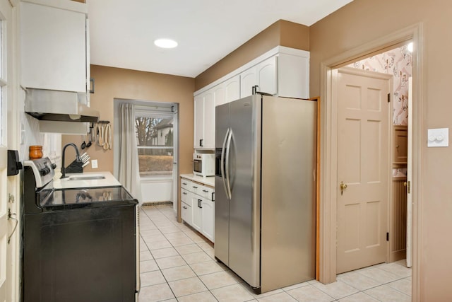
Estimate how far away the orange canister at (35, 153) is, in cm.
193.8
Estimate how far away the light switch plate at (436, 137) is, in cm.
174.1
